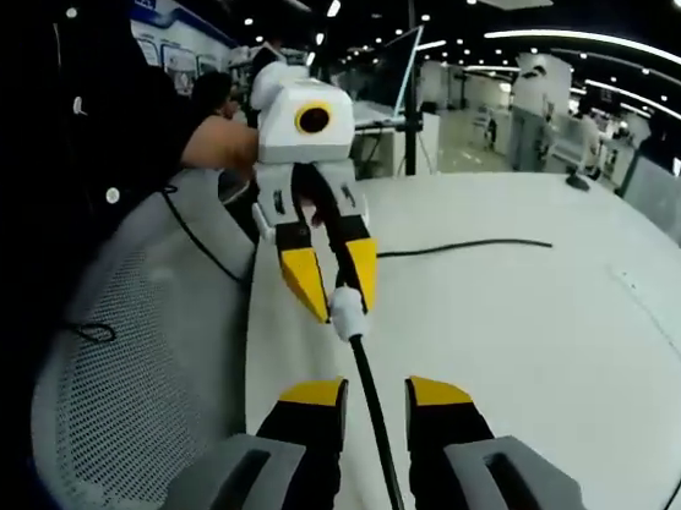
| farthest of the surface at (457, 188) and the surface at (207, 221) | the surface at (457, 188) |
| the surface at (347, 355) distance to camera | 247 millimeters |
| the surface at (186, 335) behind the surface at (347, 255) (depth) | 39 millimeters |
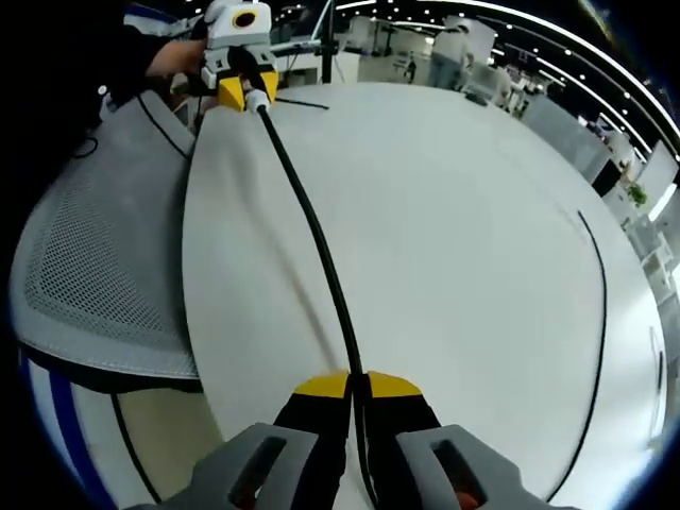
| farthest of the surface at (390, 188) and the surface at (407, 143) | the surface at (407, 143) |
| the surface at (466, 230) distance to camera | 222 millimeters |
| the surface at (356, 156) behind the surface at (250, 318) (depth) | 124 millimeters |
